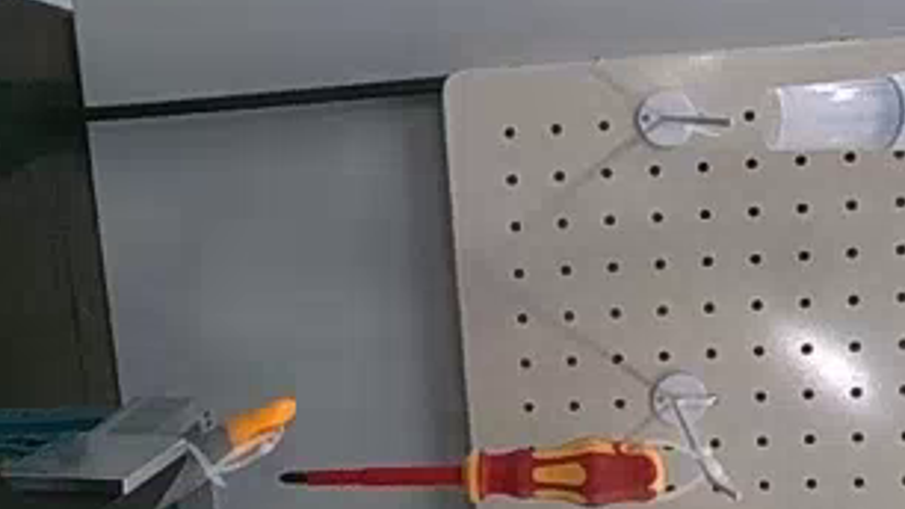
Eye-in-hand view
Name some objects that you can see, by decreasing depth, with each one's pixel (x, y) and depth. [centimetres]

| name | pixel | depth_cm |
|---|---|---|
| white hook | [681, 400] | 39.6 |
| white hook | [669, 119] | 37.3 |

